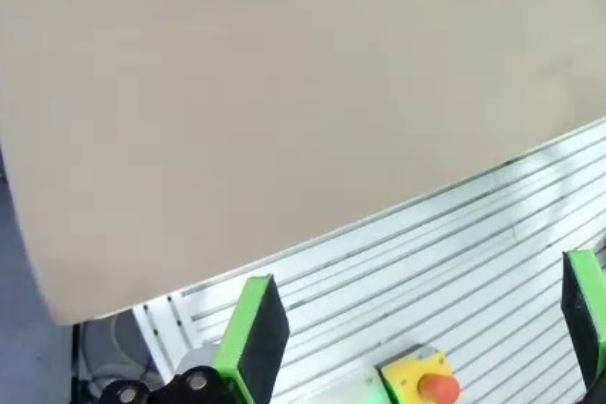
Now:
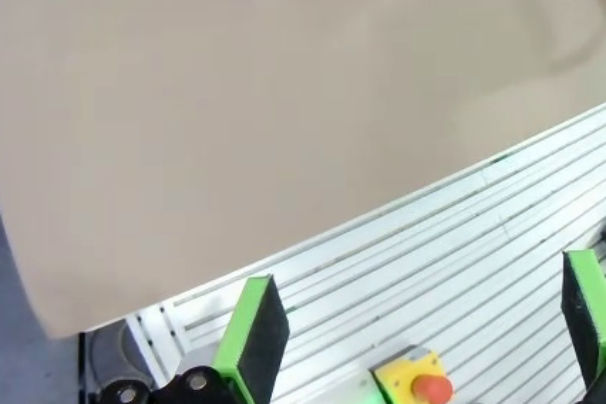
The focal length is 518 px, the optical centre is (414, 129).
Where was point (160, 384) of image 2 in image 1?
[162, 379]
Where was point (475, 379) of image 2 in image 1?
[481, 379]
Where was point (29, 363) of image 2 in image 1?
[19, 345]
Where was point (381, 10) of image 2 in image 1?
[409, 7]
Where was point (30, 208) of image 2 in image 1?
[45, 188]
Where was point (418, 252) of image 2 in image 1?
[429, 251]
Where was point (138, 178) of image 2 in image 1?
[159, 162]
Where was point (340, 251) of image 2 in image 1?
[353, 246]
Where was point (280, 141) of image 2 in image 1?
[305, 132]
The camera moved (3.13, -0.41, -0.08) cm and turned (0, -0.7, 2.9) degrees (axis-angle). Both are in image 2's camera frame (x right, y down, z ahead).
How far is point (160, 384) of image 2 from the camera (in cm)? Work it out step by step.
Same point in image 1: (162, 379)
Lens distortion: too large to triangulate
Depth ≈ 48.2 cm
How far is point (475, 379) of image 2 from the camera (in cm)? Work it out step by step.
Same point in image 1: (481, 379)
Lens distortion: too large to triangulate
Depth ≈ 68.1 cm
